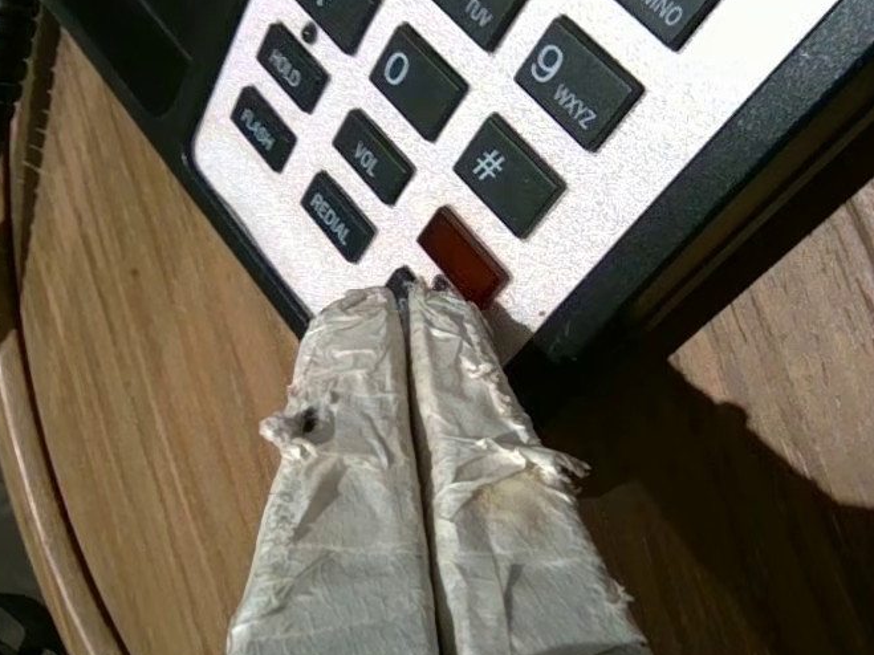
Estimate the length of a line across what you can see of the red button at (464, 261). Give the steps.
Real span ≈ 1.5 cm
Opposite edges: (429, 222), (496, 297)
Span in the image = √((496 - 429)² + (297 - 222)²) = 101 px
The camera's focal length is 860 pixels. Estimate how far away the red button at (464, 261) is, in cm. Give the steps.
Distance from the camera = focal length × real span / span in the image = 860 × 1.5 / 101 = 12.8 cm
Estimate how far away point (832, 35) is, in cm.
8.5
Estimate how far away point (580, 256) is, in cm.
11.1
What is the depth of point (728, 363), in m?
0.136
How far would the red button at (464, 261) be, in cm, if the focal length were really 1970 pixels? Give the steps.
Distance from the camera = focal length × real span / span in the image = 1970 × 1.5 / 101 = 29.3 cm
